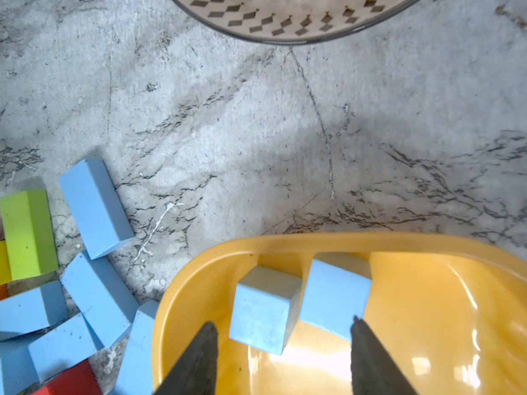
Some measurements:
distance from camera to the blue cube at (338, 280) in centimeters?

The estimated depth of the blue cube at (338, 280) from the camera is 13.8 centimeters.

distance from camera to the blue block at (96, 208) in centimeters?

The estimated depth of the blue block at (96, 208) from the camera is 19.6 centimeters.

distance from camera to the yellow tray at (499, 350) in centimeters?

The estimated depth of the yellow tray from the camera is 13.7 centimeters.

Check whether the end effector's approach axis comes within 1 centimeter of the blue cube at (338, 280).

No.

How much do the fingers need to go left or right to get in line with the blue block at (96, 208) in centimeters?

Laterally, the blue block at (96, 208) lies away from the gripper tips by 13.2 centimeters to the left.

